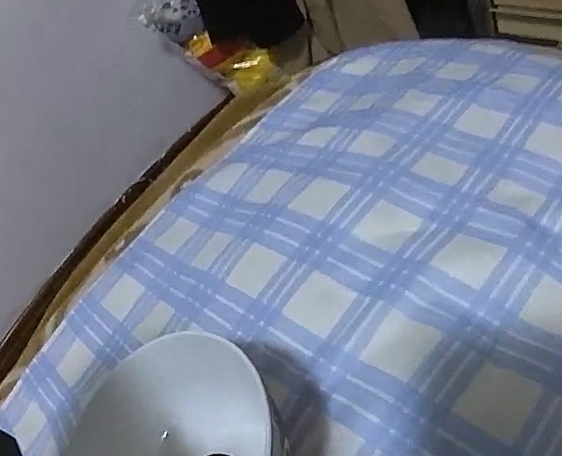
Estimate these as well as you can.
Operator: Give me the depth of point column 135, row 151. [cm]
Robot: 110.8
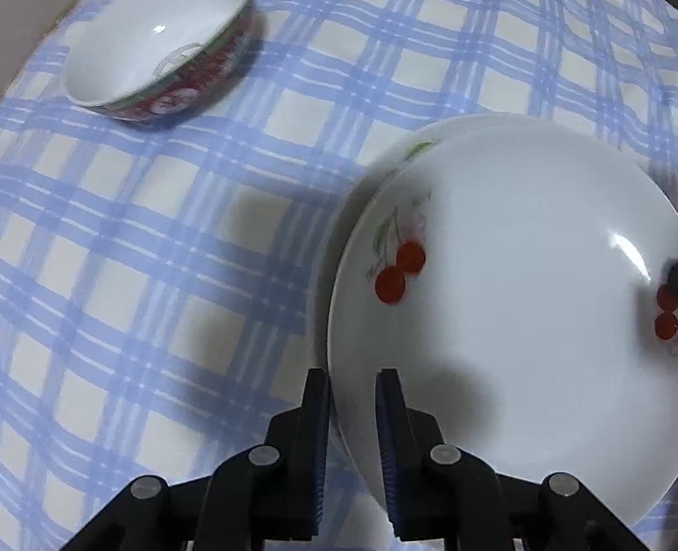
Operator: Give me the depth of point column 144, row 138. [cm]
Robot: 18.2
